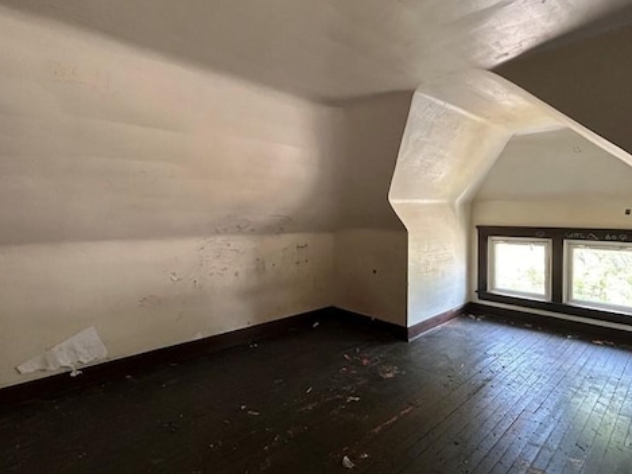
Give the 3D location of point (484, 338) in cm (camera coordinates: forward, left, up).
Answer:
(360, -177, -104)

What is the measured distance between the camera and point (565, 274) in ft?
12.3

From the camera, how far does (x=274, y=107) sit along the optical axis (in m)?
2.69

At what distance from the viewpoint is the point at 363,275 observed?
413 centimetres

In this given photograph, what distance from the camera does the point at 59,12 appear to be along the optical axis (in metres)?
1.67

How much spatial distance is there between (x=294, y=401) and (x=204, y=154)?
6.29ft

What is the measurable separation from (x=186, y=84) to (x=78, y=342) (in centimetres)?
212

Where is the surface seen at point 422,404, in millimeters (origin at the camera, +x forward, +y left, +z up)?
(2443, -745, -1141)

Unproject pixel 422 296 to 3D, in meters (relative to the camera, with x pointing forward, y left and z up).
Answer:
(3.82, -1.18, -0.64)

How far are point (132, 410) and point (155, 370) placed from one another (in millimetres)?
617

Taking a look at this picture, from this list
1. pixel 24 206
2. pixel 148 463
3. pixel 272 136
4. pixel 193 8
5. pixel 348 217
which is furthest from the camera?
pixel 348 217

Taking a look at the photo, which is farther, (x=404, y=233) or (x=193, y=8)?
(x=404, y=233)

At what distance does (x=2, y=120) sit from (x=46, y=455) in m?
1.81

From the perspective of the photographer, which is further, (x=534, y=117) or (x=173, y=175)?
(x=534, y=117)

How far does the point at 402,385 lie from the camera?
273 cm

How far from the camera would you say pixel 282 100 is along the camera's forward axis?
8.82 ft

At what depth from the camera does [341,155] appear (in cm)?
344

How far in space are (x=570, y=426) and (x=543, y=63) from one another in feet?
7.30

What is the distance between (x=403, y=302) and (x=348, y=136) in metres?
1.79

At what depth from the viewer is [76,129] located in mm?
2156

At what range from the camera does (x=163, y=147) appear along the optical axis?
2504mm

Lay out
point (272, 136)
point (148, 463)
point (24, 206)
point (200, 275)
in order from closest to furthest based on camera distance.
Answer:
1. point (148, 463)
2. point (24, 206)
3. point (272, 136)
4. point (200, 275)

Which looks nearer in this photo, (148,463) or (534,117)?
(148,463)
